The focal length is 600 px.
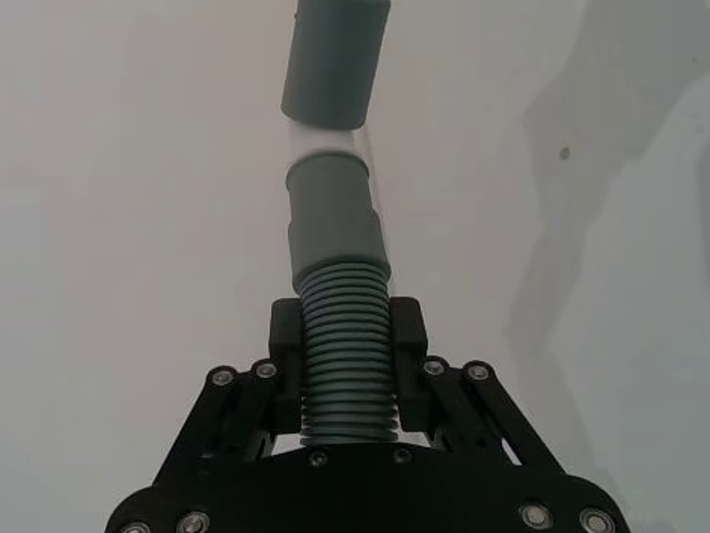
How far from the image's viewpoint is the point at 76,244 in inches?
14.43

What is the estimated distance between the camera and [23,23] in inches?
15.48

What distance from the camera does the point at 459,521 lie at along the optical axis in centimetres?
10.9

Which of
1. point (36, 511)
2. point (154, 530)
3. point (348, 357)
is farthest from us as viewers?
point (36, 511)

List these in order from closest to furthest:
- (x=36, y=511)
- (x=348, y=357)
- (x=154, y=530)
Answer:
(x=154, y=530) < (x=348, y=357) < (x=36, y=511)

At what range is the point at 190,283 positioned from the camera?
1.148 ft

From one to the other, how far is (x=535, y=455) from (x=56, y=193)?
34.4 centimetres

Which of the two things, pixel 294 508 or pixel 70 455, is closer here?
pixel 294 508

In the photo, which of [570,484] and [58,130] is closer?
[570,484]

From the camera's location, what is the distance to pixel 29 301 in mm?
360

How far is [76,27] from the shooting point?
38.6cm

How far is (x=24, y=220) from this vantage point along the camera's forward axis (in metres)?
0.372

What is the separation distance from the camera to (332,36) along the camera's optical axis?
0.168m

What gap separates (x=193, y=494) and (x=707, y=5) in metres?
0.218

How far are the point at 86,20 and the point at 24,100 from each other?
0.068m

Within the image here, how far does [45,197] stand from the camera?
37.3cm

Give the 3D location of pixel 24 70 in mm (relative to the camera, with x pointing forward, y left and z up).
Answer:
(388, 225, 134)

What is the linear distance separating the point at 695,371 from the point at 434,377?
9.2 cm

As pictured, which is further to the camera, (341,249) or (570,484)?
(341,249)

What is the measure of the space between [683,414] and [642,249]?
0.056 meters

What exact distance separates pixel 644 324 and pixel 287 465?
0.460 ft

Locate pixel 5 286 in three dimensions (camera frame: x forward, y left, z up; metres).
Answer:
(0.363, 0.221, -0.013)

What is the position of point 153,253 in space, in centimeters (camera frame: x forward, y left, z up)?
(35.6, 12.3, 0.8)
